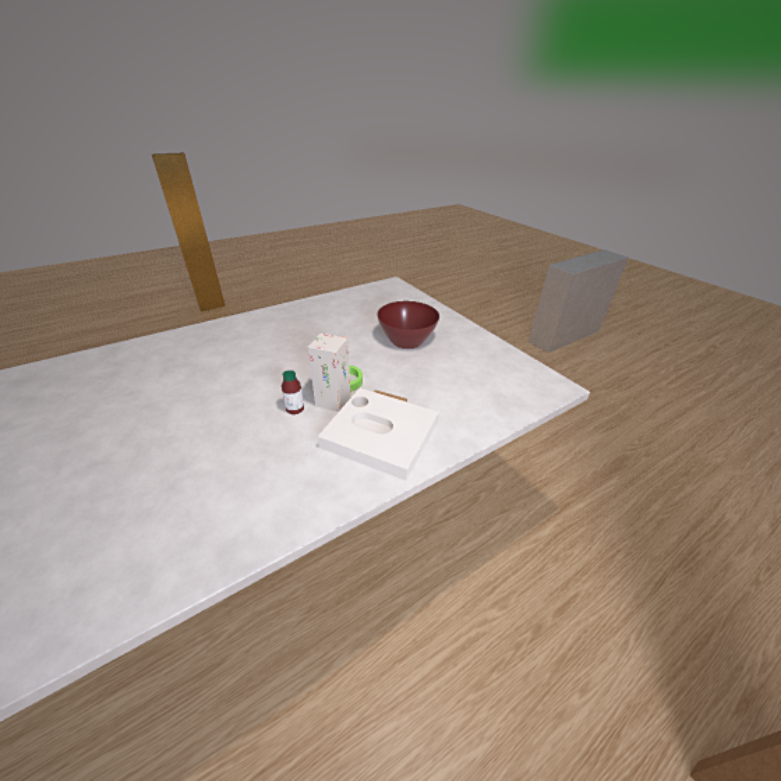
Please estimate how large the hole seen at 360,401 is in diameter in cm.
4

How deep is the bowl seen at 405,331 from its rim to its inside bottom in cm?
9

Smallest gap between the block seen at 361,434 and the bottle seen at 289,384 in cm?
11

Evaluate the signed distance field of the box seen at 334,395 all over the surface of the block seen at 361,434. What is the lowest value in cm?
2

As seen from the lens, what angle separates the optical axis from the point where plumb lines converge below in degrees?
52

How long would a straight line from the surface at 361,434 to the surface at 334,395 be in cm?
14

